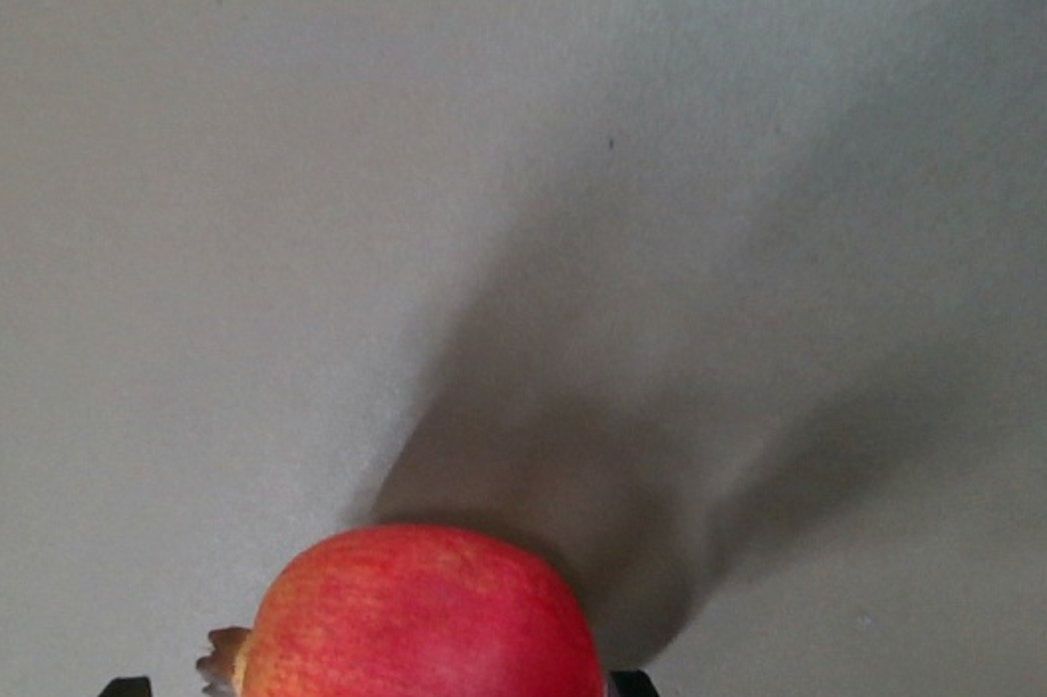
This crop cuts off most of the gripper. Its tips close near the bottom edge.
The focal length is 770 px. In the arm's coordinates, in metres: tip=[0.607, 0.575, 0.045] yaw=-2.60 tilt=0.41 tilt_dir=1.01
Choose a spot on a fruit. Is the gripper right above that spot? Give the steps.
Fruit: pixel (414, 676)
Spot straight below the gripper: (383, 689)
Error right in the picture ≈ 0.015 m
Error up in the picture ≈ 0.019 m
Picture right, in the arm's axes = (cos(yaw), sin(yaw)) = (cos(-2.60), sin(-2.60)) = (-0.857, -0.516)
Picture up, in the arm's axes = (-sin(yaw), cos(yaw)) = (0.516, -0.857)
Move = error right × picture right + error up × picture up = 0.015 × (-0.857, -0.516) + 0.019 × (0.516, -0.857) = (-0.003, -0.024) m
Target = tip + move = (0.607, 0.575) + (-0.003, -0.024) = (0.604, 0.551) m
Distance to move = √((-0.003)² + (-0.024)²) = 0.024 m
Lined up (within 0.02 m)? 0.024 ≥ 0.02, so no
